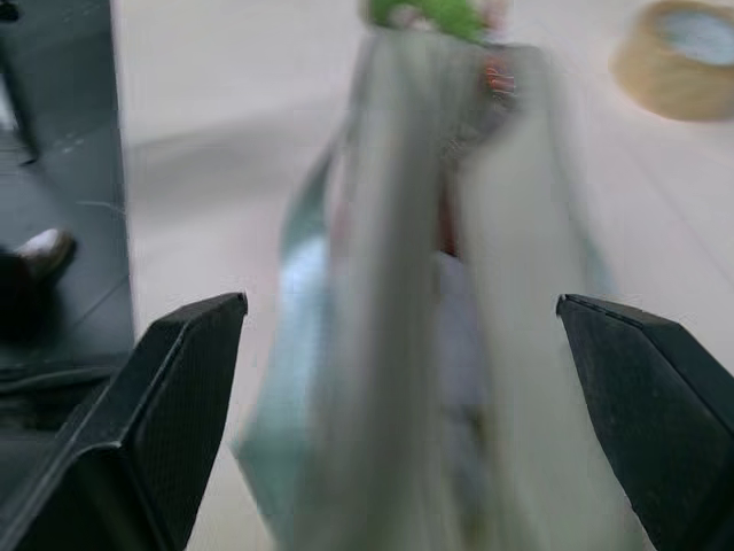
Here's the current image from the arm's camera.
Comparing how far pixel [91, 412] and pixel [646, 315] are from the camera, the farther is pixel [646, 315].
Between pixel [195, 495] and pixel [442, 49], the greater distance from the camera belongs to pixel [442, 49].
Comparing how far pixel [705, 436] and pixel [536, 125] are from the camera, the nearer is pixel [705, 436].
